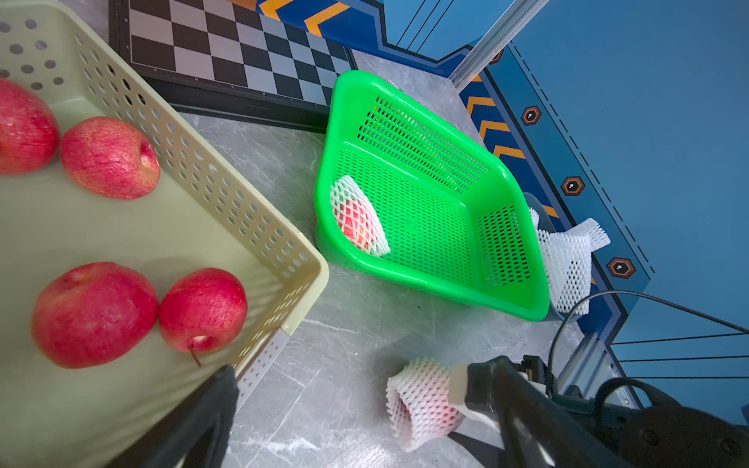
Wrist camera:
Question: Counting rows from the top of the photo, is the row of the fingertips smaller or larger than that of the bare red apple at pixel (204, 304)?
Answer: The row number is larger for the fingertips.

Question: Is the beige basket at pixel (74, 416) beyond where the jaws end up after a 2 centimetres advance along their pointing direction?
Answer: yes

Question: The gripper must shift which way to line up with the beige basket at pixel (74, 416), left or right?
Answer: Confirmed: left.

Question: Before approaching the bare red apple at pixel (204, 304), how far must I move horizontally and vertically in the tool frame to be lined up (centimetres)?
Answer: It's 12 centimetres to the left and 4 centimetres down.

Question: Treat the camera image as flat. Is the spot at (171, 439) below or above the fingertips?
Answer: In the camera image, the spot at (171, 439) is below the fingertips.

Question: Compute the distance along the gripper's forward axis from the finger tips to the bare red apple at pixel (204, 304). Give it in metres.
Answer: 0.08 metres ahead.

